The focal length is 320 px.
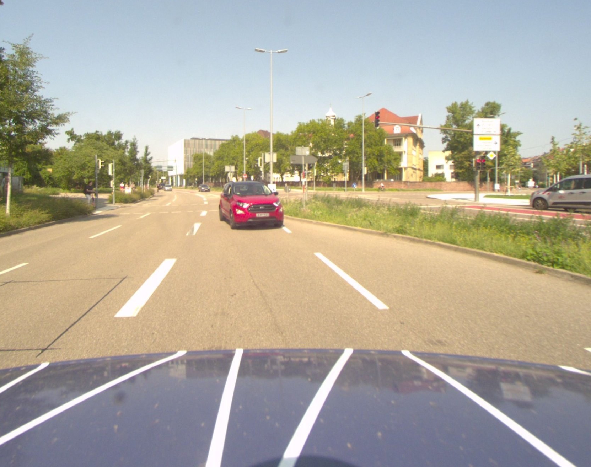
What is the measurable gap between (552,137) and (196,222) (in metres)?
33.4

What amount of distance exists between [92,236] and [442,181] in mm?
82301

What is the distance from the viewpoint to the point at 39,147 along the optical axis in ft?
34.1

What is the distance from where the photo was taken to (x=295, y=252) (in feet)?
26.1

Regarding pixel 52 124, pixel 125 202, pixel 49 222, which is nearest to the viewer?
pixel 52 124

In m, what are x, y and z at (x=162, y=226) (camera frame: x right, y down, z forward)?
(-5.25, -0.23, 12.11)

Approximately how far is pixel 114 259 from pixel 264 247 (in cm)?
370

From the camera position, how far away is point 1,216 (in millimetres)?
9578

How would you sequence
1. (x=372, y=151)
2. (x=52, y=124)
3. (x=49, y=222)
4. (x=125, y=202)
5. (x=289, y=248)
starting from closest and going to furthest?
1. (x=289, y=248)
2. (x=52, y=124)
3. (x=49, y=222)
4. (x=125, y=202)
5. (x=372, y=151)

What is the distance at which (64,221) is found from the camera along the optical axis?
13.1 m

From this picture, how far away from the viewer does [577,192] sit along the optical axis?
662 inches

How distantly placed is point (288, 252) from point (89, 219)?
11.8 m

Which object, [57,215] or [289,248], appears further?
[57,215]

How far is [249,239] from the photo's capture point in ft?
31.0

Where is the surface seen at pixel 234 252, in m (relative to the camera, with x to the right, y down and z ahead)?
(-1.55, 0.46, 8.00)

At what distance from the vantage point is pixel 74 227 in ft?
39.5

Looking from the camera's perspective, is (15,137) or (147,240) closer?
(147,240)

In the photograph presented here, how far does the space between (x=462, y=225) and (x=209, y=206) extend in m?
16.7

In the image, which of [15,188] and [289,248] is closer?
[289,248]

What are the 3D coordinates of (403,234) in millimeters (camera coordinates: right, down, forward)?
(2630, -25, 8928)

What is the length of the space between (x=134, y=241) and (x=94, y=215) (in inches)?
366

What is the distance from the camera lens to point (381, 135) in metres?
81.1

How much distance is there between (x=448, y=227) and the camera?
9.67 m
